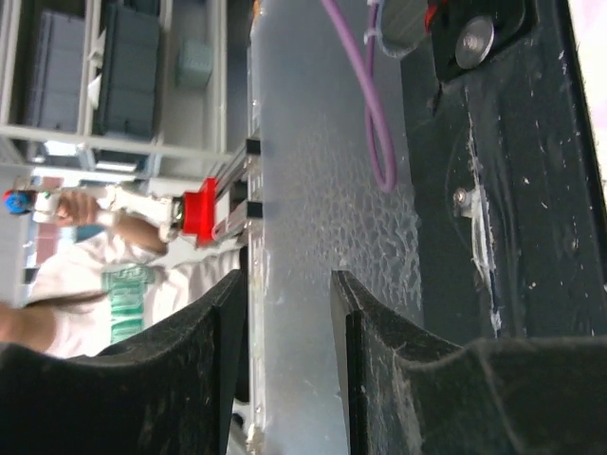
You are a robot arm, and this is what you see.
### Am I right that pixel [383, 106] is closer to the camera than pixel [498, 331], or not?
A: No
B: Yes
A: No

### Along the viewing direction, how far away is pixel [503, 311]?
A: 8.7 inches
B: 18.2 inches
A: 8.7 inches

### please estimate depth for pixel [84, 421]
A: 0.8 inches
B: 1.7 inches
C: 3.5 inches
B: 1.7 inches

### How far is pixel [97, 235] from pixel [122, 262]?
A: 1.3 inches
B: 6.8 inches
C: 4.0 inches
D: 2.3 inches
C: 4.0 inches

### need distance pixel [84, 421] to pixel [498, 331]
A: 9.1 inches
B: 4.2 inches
A: 9.1 inches

